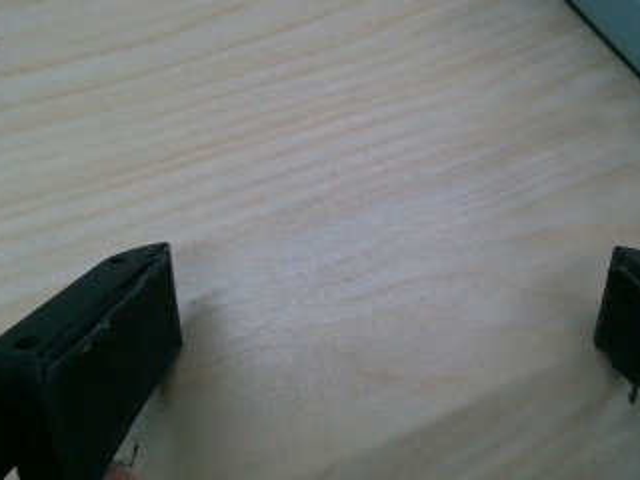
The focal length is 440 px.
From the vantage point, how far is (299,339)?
0.347 ft

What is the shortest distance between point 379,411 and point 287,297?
0.035m

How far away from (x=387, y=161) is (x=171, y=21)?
0.091 metres

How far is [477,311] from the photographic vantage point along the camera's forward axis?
0.106 meters

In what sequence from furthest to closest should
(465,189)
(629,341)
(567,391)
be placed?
(465,189) → (567,391) → (629,341)

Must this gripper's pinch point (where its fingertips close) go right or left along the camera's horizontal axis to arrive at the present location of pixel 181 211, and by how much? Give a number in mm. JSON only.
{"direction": "left", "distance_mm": 55}

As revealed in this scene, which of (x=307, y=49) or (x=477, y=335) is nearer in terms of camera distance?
(x=477, y=335)

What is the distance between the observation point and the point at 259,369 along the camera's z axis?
0.104 m

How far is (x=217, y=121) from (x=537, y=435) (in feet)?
0.390

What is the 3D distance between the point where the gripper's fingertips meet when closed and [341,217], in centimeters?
1.8

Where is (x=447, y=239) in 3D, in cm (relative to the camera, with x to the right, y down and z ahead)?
(3.4, 0.0, 11.3)

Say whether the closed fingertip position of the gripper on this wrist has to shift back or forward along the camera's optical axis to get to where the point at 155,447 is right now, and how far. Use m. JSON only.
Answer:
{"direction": "back", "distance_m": 0.026}

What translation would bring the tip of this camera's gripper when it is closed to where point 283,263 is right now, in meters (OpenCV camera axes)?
(-0.026, -0.002, 0.001)

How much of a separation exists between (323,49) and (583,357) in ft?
0.386

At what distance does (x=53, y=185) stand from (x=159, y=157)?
3.0 centimetres

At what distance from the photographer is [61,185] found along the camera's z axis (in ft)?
0.414

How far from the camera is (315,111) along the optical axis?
0.132 metres

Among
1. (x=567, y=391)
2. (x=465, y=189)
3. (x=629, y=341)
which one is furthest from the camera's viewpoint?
(x=465, y=189)

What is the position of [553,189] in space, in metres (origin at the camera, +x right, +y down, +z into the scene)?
(0.065, -0.014, 0.117)

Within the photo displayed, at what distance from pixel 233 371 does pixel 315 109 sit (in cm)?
7.9

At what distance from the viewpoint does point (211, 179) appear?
4.90 inches

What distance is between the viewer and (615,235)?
111 mm

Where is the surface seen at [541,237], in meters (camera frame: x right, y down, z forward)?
(0.059, -0.001, 0.112)

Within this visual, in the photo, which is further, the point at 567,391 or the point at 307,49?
the point at 307,49

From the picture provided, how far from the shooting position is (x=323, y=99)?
13.4 cm

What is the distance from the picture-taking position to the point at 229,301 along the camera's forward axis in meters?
0.111
